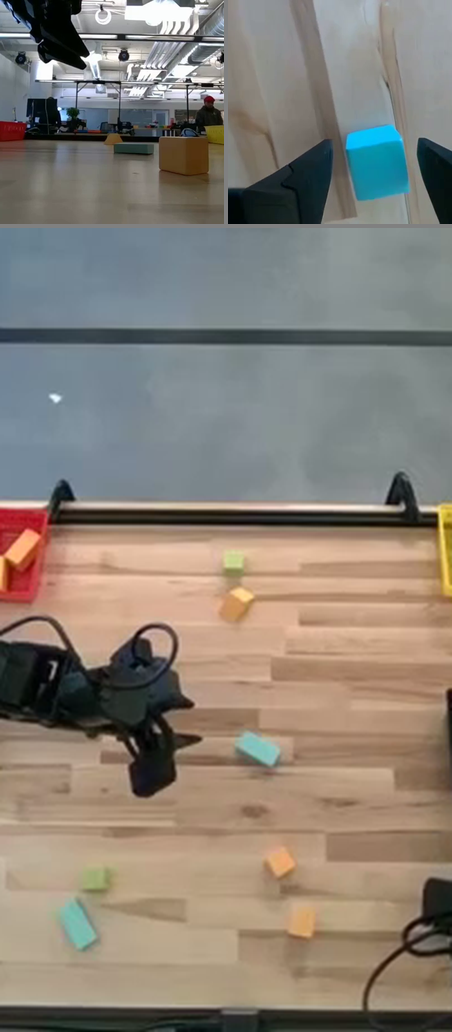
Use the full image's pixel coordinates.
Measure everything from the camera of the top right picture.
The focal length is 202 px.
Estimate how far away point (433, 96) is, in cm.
13.1
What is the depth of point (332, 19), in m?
0.12
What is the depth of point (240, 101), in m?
0.13
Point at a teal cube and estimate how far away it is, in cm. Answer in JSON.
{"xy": [377, 162], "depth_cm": 10.3}
